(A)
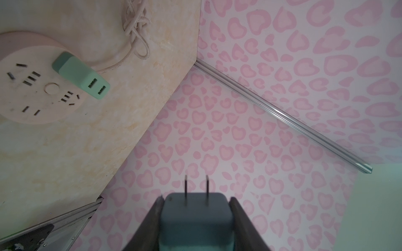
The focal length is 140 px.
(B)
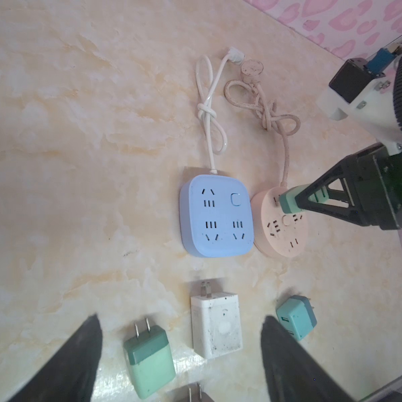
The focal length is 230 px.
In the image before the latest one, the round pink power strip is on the left.
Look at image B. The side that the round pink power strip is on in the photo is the right.
